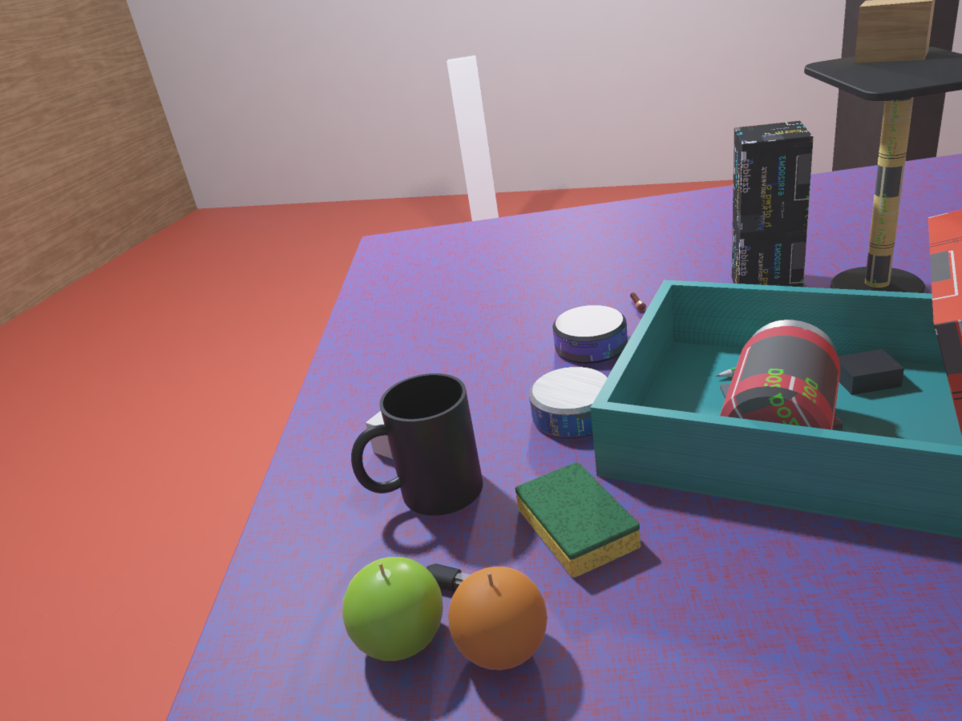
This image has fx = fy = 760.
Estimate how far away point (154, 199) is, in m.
4.65
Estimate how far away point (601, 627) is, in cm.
54.4
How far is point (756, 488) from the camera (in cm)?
62.3
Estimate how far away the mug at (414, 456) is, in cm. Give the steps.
Physical size: about 12.0 cm
Opposite edges: (400, 381), (425, 514)
Size in the image = sqrt((425 - 400)^2 + (514 - 381)^2) = 135 px
Distance = focal length * physical size / size in the image = 760 * 12.0 / 135 = 67.6 cm
